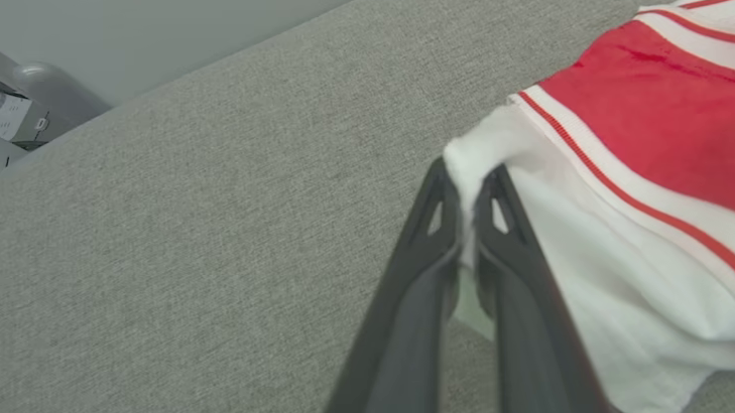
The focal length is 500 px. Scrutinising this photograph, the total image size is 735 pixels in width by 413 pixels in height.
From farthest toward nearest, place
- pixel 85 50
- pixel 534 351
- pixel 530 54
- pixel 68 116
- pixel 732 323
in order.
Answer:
pixel 68 116 → pixel 85 50 → pixel 530 54 → pixel 732 323 → pixel 534 351

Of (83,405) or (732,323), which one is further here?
(83,405)

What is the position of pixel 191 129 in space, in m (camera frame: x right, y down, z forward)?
(-0.089, -0.040, 0.263)

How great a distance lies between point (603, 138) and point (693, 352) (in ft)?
0.26

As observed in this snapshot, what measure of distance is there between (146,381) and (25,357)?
0.06 m

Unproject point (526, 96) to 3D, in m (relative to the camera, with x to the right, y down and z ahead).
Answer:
(0.063, -0.044, 0.187)

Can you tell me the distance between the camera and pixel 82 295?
238mm

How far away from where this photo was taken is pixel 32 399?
0.744 ft

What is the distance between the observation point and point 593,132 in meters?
0.17

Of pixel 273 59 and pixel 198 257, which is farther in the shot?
pixel 273 59

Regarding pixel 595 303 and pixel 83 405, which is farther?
pixel 83 405

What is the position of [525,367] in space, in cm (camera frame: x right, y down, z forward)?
(2.0, 2.1, 6.4)

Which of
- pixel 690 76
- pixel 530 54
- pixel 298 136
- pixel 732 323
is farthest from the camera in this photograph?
pixel 298 136

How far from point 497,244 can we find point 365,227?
0.13 m

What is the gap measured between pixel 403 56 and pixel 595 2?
100 mm

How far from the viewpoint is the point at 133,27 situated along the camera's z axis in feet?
1.63

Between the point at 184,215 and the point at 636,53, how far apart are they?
21.1 cm

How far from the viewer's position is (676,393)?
0.450 ft

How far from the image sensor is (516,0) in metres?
0.24

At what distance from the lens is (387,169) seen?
0.701ft

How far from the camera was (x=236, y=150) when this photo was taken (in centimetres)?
24.5

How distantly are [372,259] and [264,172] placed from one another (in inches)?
2.73

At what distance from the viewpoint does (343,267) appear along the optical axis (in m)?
0.20
